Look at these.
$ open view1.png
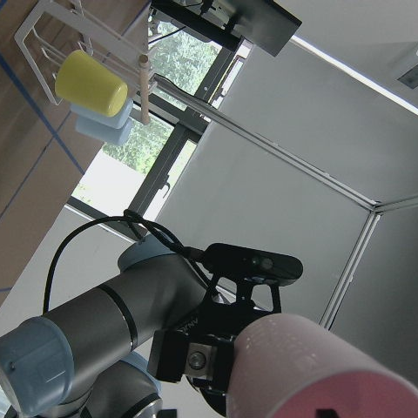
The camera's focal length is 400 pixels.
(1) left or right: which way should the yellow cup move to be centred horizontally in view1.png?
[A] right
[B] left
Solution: [A]
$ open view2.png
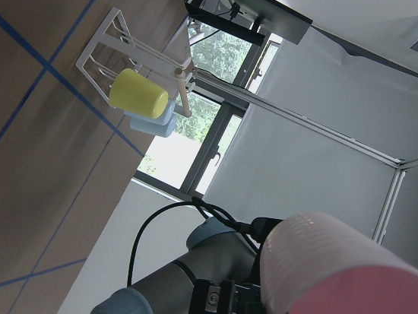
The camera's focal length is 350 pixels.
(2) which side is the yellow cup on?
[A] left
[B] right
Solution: [A]
